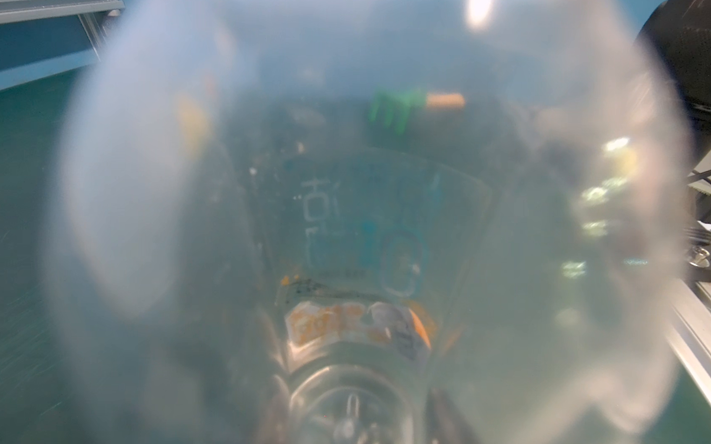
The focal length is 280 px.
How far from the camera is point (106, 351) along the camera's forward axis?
0.443ft

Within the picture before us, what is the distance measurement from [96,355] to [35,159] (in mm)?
202

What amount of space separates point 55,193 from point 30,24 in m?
0.388

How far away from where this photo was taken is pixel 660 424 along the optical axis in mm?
124

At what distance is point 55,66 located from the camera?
44.0 cm

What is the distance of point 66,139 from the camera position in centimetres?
26.0

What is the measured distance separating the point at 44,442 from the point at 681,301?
0.330 meters

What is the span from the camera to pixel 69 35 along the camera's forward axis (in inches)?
17.62

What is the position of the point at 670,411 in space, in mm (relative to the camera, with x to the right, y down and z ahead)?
(149, 84, 128)

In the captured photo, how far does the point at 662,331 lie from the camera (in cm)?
13.0

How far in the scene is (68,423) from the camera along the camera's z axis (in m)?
0.113

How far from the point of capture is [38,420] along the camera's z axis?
11.4cm

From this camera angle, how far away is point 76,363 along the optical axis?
0.425 ft

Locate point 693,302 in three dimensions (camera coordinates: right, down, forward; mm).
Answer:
(213, 47, 170)

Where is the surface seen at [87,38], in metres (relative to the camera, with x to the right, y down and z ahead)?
(-0.431, -0.278, 0.468)

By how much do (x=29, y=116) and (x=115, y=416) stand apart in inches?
12.82
